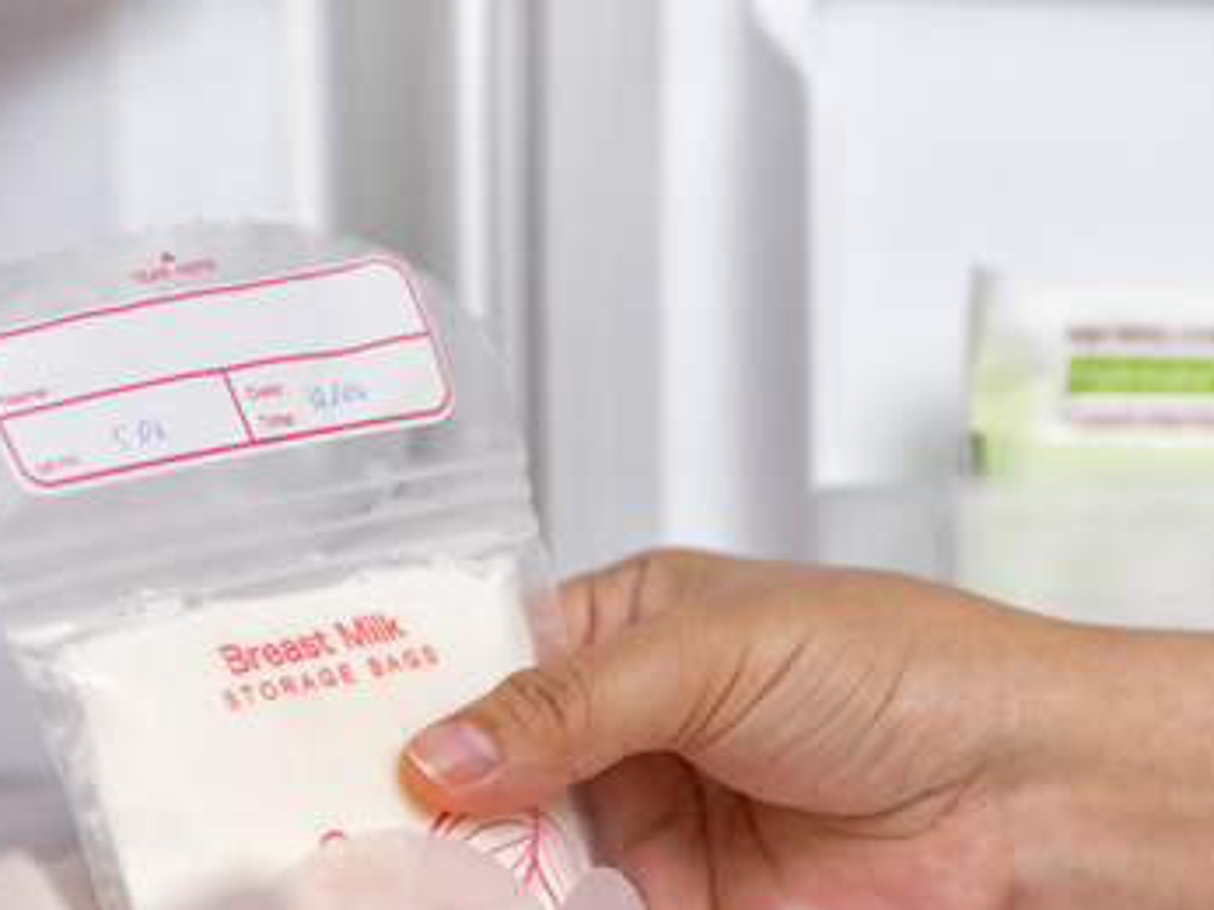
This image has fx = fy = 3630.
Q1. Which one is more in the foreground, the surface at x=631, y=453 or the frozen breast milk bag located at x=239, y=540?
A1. The frozen breast milk bag located at x=239, y=540

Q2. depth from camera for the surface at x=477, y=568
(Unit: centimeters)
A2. 67.7 cm

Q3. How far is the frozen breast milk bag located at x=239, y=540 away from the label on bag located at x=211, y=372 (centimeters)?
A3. 3.2 cm

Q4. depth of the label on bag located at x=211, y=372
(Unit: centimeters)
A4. 66.2 cm

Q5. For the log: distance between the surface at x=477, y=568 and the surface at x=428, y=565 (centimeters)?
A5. 1.1 cm

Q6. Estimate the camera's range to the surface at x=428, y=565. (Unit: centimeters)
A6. 67.2 cm

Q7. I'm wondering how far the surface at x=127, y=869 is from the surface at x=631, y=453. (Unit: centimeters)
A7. 22.5 cm

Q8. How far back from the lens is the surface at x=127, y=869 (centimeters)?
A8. 62.8 cm

